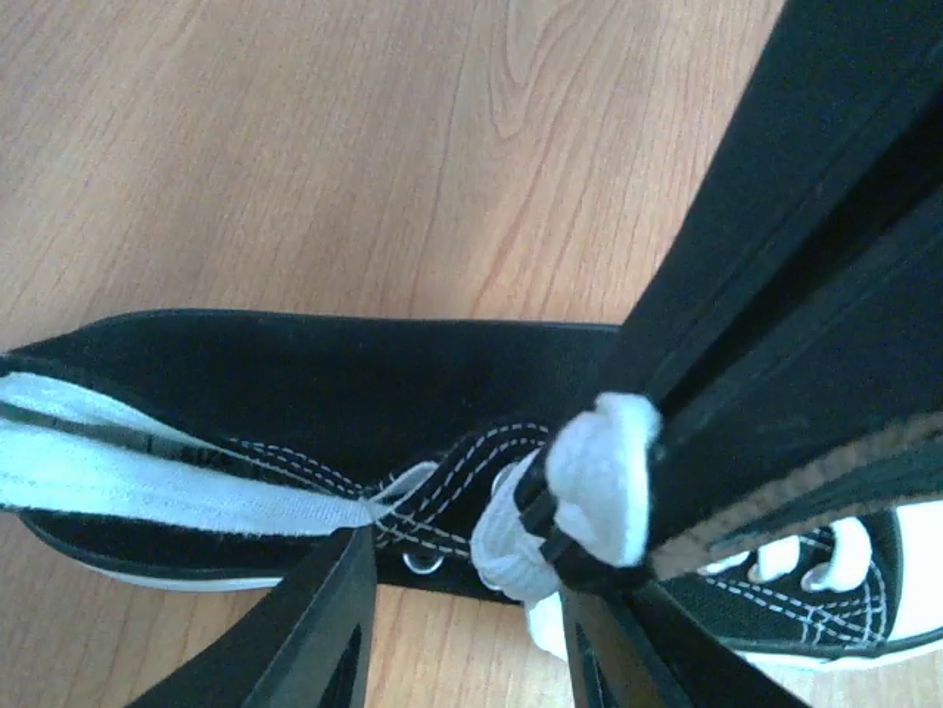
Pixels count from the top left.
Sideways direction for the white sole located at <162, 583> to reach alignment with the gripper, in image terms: right.
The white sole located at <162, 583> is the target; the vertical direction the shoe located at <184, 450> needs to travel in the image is down.
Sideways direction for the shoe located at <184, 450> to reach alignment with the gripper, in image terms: right.
